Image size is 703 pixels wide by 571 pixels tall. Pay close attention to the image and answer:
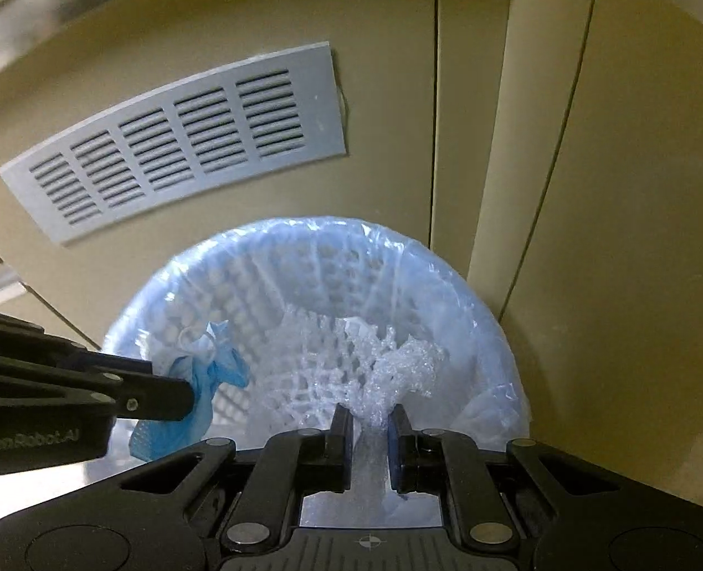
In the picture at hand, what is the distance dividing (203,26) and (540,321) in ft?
0.899

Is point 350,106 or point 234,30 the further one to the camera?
point 350,106

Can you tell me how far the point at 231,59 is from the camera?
189 mm

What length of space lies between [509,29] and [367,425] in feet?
0.740

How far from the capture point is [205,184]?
9.90 inches

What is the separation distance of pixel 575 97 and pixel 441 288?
125mm

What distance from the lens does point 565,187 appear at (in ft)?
0.636

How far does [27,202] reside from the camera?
21.7 centimetres

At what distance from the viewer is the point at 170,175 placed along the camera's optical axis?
239 millimetres

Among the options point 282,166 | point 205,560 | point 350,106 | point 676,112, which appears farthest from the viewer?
point 282,166

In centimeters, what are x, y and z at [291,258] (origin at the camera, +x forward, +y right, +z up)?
(26.4, -3.9, 1.7)

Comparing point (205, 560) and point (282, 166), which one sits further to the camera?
point (282, 166)

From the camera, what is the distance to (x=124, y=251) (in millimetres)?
279

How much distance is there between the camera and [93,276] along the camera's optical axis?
29.1 cm

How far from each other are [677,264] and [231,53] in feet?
0.743

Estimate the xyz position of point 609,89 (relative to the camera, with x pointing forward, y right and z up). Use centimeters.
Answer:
(13.3, 10.6, 8.4)

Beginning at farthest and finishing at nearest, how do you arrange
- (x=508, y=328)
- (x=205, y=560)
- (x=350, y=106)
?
(x=508, y=328)
(x=350, y=106)
(x=205, y=560)

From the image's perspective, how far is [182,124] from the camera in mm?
213

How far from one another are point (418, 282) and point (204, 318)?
0.144 metres

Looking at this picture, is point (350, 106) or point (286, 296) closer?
point (350, 106)

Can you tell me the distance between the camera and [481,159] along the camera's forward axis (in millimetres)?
279

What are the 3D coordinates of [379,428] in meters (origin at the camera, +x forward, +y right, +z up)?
(0.123, 0.009, -0.045)

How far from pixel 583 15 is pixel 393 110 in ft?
0.426
